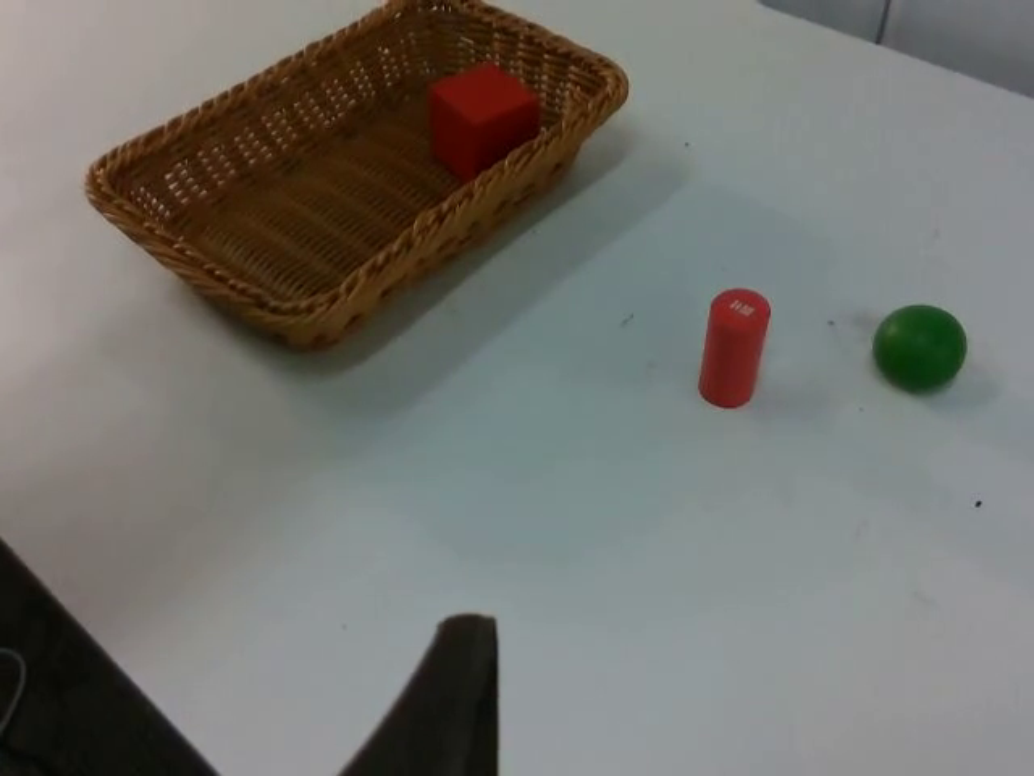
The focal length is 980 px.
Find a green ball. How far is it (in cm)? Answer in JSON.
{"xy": [920, 348], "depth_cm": 49.5}
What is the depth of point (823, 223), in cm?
61.1
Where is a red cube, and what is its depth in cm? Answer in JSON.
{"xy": [483, 117], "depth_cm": 58.0}
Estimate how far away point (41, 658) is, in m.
1.35
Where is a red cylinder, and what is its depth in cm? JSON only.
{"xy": [734, 348], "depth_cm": 48.1}
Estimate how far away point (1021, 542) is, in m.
0.46
